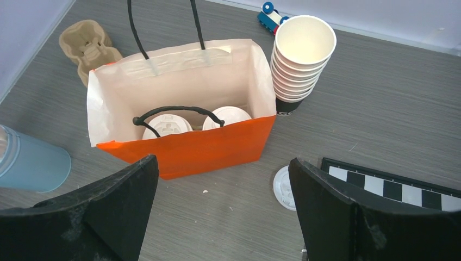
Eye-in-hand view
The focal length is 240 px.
Prompt: What's the left-right separation from the fingertips to the white lid near (282, 187)? I need it in inches.
Response: 4.6 inches to the right.

Prompt: Distance between end-effector fingertips and the orange bag near (216, 77)? I need it in inches.
Response: 9.8 inches.

Prompt: Align with the cup near (304, 35): left or right?
Response: Right.

